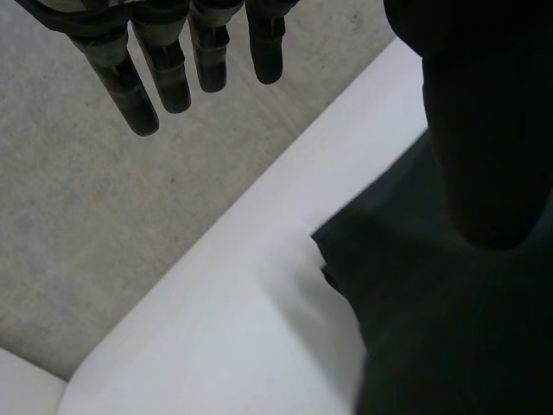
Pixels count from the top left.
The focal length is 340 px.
Tell me the distance from the viewpoint to pixel [378, 105]. Give it in centimeters.
49.8
What's the camera's distance to pixel [65, 327]? Give it in centimeters.
54.2
Estimate the camera's range to pixel [190, 82]. Give it in centimeters.
52.3
From the camera, how far is pixel [212, 326]? Give it in centimeters.
38.5
How far does pixel [10, 95] lie from the point of view of this shot? Give it in centimeters.
45.5
Range to pixel [315, 158]? Give it in centimeters.
50.5
What distance separates pixel [222, 295] from the camera? Give it in centimeters.
41.6
Kindly provide the distance between pixel [378, 105] and pixel [222, 295]. Give it in centimeters.
34.6
